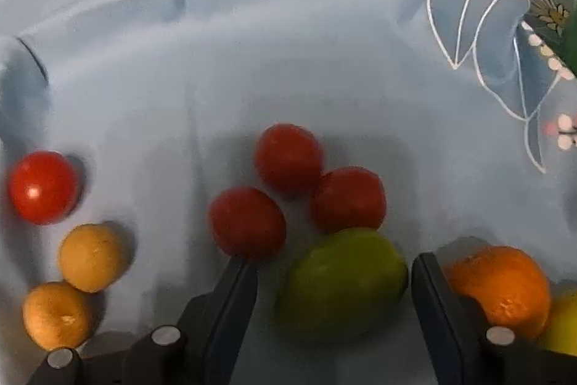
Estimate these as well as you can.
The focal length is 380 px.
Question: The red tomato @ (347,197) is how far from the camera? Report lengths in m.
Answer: approximately 0.132m

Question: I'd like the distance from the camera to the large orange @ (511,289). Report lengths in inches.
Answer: approximately 4.0in

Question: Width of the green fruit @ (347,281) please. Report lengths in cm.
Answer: approximately 4.3cm

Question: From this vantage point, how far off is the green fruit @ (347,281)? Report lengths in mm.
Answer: approximately 104mm

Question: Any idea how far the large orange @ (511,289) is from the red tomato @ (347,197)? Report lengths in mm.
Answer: approximately 63mm

